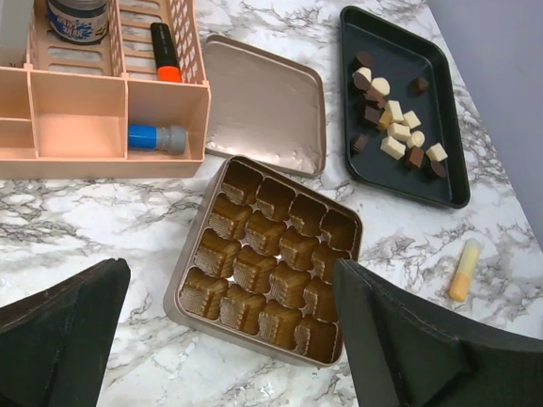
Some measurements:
### In a list sorted by increasing x-coordinate, would an object exactly at the image centre come before or after the small blue tube seen at 152,137?
after

### Would pushing the small blue tube seen at 152,137 toward the gripper mean moving it leftward in the camera's view?
no

### Starting your eye at the marker seen at 163,53 in the image and moving it to the jar seen at 77,15, does your gaze move right or left?
left

### If this image loads line by line from the bottom up, which of the small blue tube seen at 152,137 or the jar seen at 77,15 appears on screen first?
the small blue tube

